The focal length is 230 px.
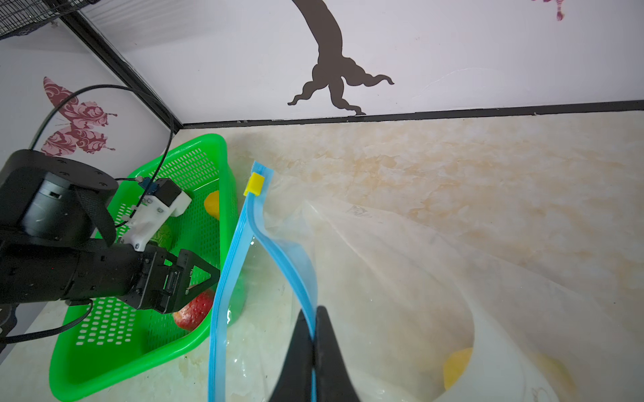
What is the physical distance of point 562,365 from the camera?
0.22 m

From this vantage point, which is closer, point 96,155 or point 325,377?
point 325,377

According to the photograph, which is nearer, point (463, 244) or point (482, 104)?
point (463, 244)

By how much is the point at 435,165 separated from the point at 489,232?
0.12 meters

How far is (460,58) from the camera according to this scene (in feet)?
1.28

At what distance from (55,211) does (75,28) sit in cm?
63.7

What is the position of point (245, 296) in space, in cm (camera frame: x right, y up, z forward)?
(-10.8, -15.8, 36.1)

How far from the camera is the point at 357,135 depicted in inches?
18.58

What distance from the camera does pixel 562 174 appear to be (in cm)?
30.7

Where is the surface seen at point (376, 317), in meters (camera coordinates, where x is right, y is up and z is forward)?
(0.082, -0.152, 0.288)

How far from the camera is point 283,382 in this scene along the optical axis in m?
0.06

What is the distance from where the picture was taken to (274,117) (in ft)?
2.05

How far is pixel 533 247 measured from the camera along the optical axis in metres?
0.28

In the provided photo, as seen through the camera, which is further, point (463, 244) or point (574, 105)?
point (574, 105)

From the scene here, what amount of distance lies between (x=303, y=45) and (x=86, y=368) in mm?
595

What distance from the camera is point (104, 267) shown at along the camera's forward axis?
0.24 m

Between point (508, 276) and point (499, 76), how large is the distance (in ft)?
1.04

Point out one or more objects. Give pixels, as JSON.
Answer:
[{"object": "clear zip-top bag", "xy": [400, 278]}, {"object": "light blue zipper", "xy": [223, 295]}]
